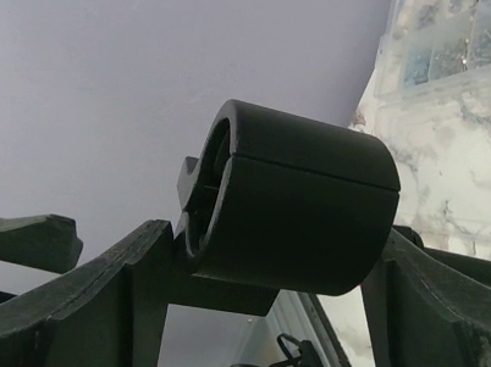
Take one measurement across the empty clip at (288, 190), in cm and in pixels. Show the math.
True span ≈ 4.2 cm
Endpoints: (263, 286), (307, 118)
Span in pixels = √((307 - 263)² + (286 - 118)²) = 174 px
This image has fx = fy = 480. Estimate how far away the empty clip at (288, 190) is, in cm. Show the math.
Depth = focal length · true span / span in pixels = 480 · 4.2 / 174 = 11.6 cm
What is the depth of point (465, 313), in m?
0.075
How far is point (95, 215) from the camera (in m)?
0.678
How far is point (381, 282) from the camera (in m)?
0.123
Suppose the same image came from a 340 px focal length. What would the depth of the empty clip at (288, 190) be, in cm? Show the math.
Depth = focal length · true span / span in pixels = 340 · 4.2 / 174 = 8.2 cm
